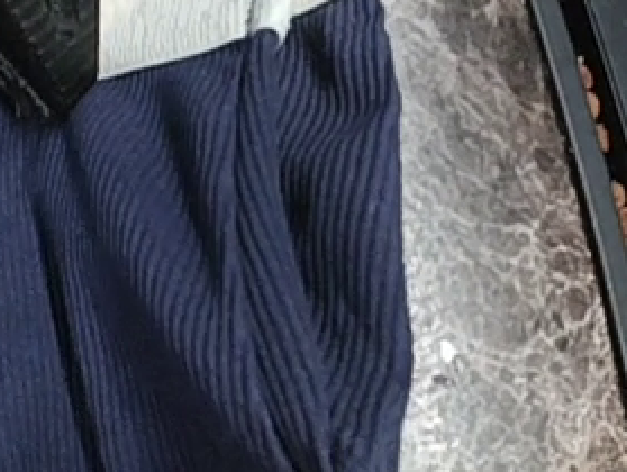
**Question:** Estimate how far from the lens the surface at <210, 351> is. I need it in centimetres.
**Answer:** 13.4

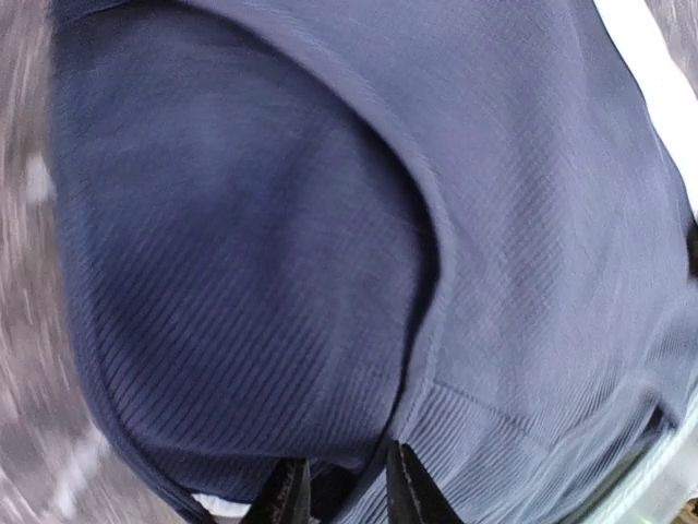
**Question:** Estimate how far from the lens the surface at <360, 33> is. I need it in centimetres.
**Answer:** 7.2

